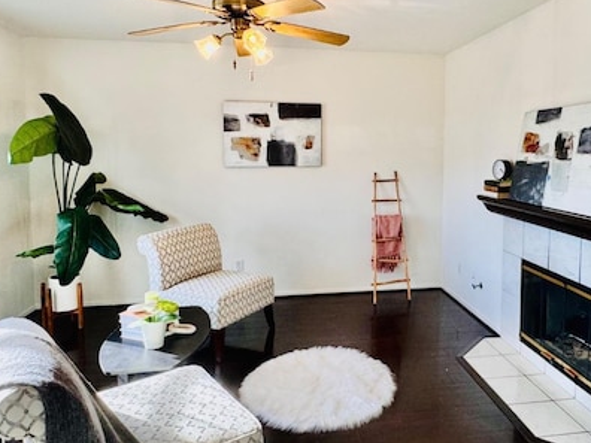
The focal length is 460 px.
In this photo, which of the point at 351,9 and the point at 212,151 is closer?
the point at 351,9

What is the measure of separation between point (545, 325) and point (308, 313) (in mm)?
2109

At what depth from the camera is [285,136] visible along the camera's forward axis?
4.72 meters

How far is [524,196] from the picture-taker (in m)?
3.09

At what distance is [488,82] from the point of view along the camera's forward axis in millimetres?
3792

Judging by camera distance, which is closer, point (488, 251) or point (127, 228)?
point (488, 251)

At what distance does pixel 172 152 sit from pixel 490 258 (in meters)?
3.19

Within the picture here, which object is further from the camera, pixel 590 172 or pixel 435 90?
pixel 435 90

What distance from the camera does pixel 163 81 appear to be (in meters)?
4.63

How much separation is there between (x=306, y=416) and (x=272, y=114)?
2.94 meters

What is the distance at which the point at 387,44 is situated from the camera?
429 centimetres

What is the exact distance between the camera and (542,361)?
3126 mm

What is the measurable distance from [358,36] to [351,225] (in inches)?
76.5

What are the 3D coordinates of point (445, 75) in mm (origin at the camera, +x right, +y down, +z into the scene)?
(1634, -1593, 4726)

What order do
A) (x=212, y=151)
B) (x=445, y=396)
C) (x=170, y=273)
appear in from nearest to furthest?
(x=445, y=396) < (x=170, y=273) < (x=212, y=151)

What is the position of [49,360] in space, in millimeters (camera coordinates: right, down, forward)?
(-728, 412, 1557)

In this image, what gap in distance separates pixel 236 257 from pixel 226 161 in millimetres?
978

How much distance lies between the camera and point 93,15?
12.2 ft

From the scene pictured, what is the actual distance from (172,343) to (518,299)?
2.47 m

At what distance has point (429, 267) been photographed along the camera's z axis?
198 inches

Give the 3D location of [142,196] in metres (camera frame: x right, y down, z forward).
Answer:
(-1.46, -0.27, 4.76)

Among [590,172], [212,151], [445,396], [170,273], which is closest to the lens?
[590,172]

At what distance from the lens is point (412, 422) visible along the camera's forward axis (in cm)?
268
